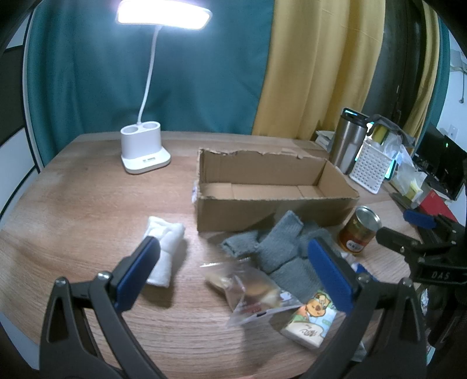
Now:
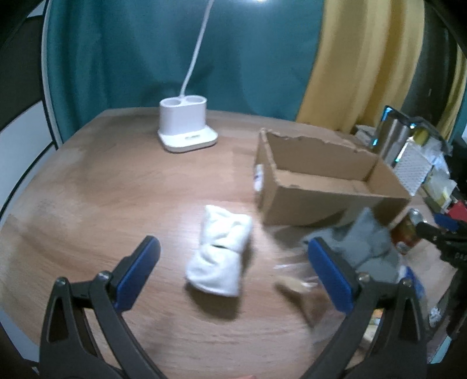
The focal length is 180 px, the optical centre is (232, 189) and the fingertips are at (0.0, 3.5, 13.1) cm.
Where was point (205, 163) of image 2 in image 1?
[158, 182]
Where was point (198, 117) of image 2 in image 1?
[154, 141]
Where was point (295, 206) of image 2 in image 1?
[222, 214]
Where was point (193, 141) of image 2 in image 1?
[150, 163]
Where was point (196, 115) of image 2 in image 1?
[152, 140]
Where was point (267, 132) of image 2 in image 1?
[205, 151]
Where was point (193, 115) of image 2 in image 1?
[149, 139]
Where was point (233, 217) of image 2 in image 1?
[169, 225]
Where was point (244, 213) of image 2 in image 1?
[181, 222]
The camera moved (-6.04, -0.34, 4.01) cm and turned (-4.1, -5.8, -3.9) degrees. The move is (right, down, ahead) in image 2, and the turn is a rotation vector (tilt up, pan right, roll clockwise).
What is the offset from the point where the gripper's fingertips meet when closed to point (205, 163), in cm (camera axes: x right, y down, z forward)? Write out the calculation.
In image 1: (158, 182)
Lens distortion: too large to triangulate
Depth ~ 28.0 cm
Right of the camera = (x - centre x) * depth / focal length = (205 - 232) * 28.0 / 180 = -4.2 cm
Down from the camera = (y - centre y) * depth / focal length = (163 - 189) * 28.0 / 180 = -4.0 cm
From the fingertips = (right, down, depth) - fingertips = (-4.2, -4.0, 28.0) - (0.0, 3.5, 13.1) = (-4.2, -7.5, 14.9) cm
Would closing now pinch that exact spot? no
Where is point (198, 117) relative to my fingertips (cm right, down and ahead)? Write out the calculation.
In image 1: (154, 141)
Lens distortion: too large to triangulate
Depth ~ 31.4 cm
Right of the camera ~ -6.4 cm
Down from the camera ~ -13.6 cm
From the fingertips = (right, down, depth) - fingertips = (-6.4, -13.6, 31.4) - (0.0, 3.5, 13.1) = (-6.4, -17.1, 18.3) cm
Would closing now pinch that exact spot? no
